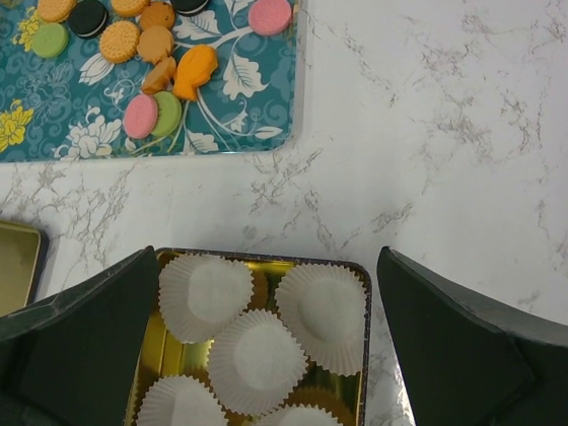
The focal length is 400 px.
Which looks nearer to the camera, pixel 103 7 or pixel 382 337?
pixel 382 337

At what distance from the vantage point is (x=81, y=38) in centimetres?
43.4

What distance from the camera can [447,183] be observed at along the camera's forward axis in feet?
1.08

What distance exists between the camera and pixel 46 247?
39.0 centimetres

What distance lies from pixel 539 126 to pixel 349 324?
22.2 cm

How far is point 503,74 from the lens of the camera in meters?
0.34

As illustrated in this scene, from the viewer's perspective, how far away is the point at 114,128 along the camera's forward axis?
1.320 ft

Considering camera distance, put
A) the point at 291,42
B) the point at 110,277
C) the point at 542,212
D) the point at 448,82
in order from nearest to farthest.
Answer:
the point at 110,277
the point at 542,212
the point at 448,82
the point at 291,42

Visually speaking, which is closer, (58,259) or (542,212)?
(542,212)

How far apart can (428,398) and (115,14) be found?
48.7 centimetres

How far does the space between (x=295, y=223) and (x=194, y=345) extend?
0.13 metres

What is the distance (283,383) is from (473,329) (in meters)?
0.23

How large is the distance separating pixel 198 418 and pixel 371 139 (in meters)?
0.26

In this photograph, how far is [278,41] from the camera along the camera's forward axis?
387mm

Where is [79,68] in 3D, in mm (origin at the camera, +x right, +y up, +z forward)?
(-228, 161, 429)

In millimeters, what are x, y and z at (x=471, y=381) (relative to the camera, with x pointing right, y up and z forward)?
(39, -35, 84)

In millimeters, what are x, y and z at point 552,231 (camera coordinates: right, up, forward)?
(204, -14, 306)

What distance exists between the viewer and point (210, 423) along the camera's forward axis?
0.29 meters

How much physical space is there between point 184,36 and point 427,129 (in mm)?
265

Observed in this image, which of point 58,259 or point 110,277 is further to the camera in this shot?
point 58,259

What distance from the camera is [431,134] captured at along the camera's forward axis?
1.118 ft

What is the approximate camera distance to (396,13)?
0.37m

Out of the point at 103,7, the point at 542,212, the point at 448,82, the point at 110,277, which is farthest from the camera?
the point at 103,7
